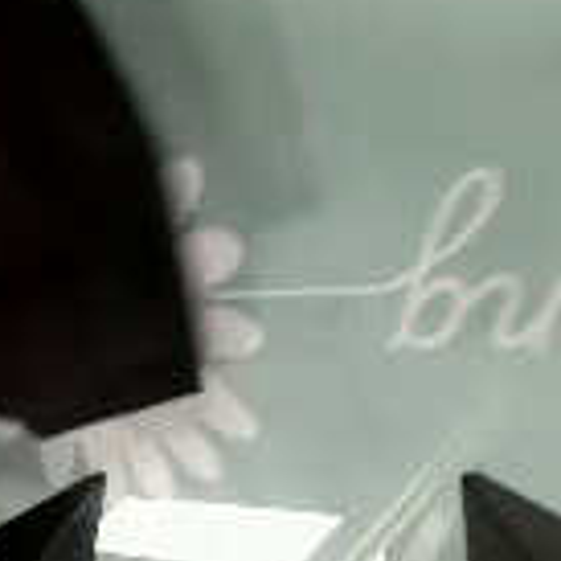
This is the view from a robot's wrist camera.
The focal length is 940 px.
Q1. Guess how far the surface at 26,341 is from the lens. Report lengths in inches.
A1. 11.4

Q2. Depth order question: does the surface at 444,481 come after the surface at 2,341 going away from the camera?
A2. no

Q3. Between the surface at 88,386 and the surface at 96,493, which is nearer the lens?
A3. surface at 96,493

